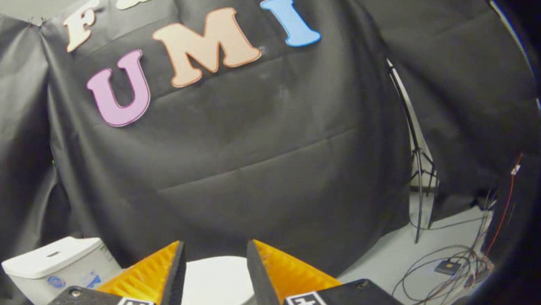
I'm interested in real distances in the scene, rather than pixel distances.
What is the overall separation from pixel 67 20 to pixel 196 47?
3.142 ft

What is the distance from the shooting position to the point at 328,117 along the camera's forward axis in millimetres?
767

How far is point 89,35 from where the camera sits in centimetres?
66.6

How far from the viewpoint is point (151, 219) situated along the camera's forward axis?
2.272ft

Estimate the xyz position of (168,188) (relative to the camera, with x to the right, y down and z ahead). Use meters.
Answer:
(-0.345, 0.145, 0.699)

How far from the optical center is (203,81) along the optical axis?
74.0cm

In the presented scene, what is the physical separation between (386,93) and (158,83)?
0.973m

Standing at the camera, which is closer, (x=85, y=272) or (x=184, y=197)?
(x=85, y=272)

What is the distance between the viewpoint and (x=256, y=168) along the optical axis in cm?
72.8

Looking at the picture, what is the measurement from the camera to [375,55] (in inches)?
34.22

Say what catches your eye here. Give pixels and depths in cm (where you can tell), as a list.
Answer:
- stand (419, 180)
- booth wall (253, 166): 72.8 cm
- white toilet tank (60, 266): 26.8 cm
- toilet lid (216, 290)

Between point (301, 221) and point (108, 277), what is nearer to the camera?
point (108, 277)

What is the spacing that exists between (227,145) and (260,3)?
76.0cm

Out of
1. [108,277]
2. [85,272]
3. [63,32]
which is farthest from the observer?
[63,32]

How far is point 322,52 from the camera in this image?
79.3 centimetres

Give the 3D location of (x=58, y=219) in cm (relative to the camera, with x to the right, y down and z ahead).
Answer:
(-72.3, 30.0, 47.9)

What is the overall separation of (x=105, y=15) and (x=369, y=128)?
1401 mm

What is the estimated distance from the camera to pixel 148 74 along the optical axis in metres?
0.713
